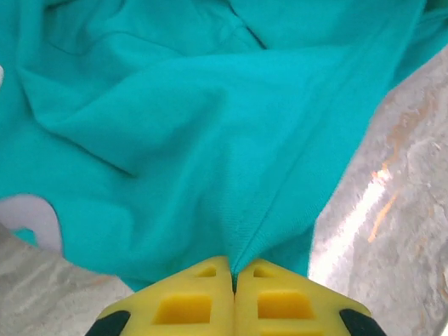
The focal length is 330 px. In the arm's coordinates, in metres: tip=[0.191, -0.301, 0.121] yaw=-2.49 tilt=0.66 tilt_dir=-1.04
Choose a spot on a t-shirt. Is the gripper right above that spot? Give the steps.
T-shirt: pixel (189, 116)
Going straight down, the gripper lands at: (215, 247)
Error right in the image ≈ -0.015 m
Error up in the image ≈ 0.062 m
Image right, in the arm's axes = (cos(yaw), sin(yaw)) = (cos(-2.49), sin(-2.49)) = (-0.795, -0.606)
Image up, in the arm's axes = (-sin(yaw), cos(yaw)) = (0.606, -0.795)
Move = error right × image right + error up × image up = -0.015 × (-0.795, -0.606) + 0.062 × (0.606, -0.795) = (0.049, -0.040) m
New position = tip + move = (0.191, -0.301) + (0.049, -0.040) = (0.240, -0.341) m
Length of the move = √(0.049² + (-0.040)²) = 0.063 m
Lined up (within 0.02 m)? 0.063 ≥ 0.02, so no
